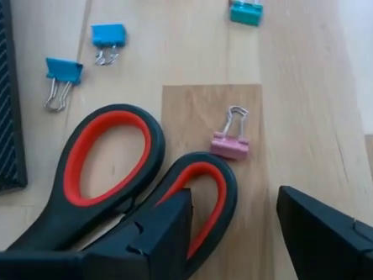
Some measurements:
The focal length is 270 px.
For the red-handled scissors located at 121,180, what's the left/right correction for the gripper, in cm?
Approximately 4.8 centimetres left.
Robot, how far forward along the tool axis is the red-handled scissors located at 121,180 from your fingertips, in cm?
Looks like 0.8 centimetres.
